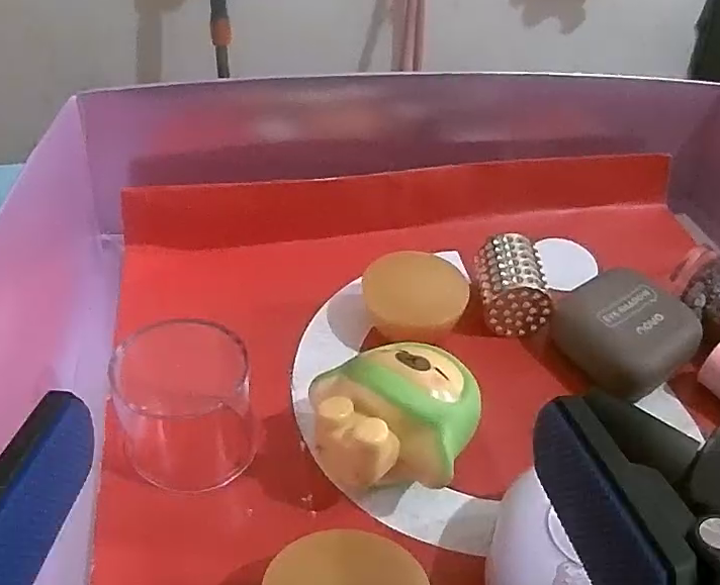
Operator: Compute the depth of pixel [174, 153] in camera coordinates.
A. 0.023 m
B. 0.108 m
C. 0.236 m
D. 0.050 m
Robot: C. 0.236 m
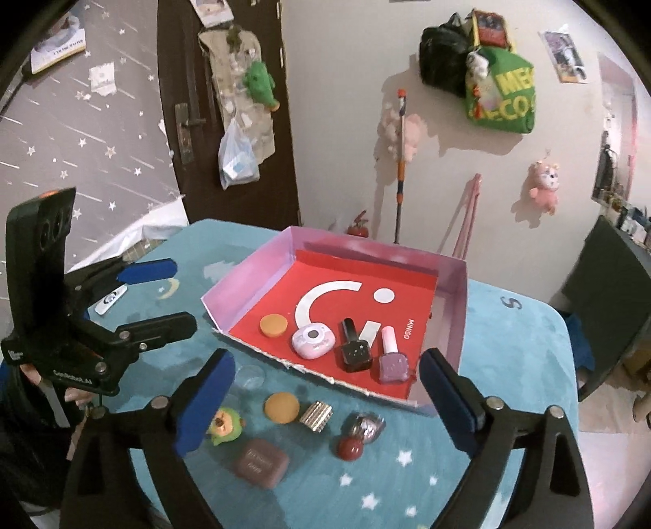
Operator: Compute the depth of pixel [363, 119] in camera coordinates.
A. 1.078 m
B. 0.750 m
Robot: A. 1.078 m
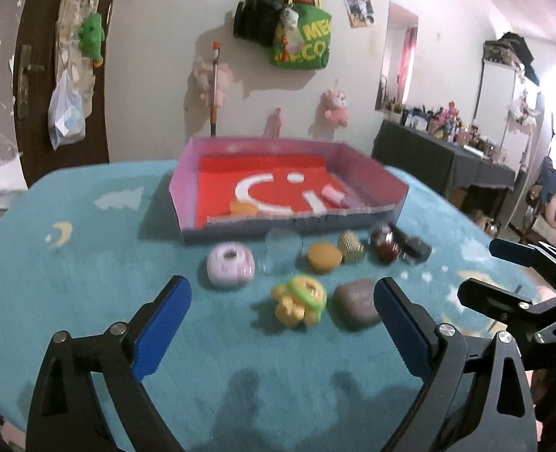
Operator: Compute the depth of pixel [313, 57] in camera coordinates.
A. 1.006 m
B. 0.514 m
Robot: A. 1.006 m
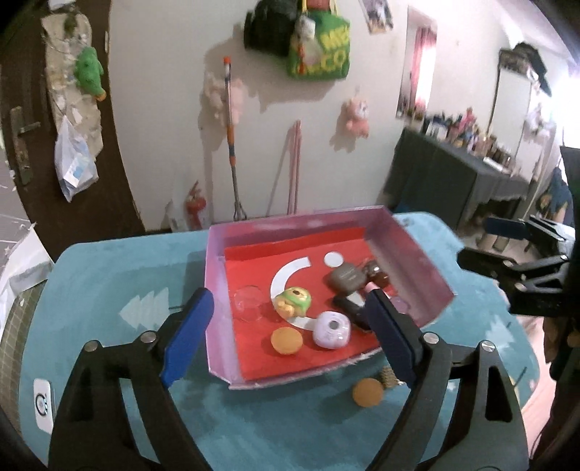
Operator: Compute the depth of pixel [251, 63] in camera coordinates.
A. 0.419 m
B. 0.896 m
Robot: B. 0.896 m
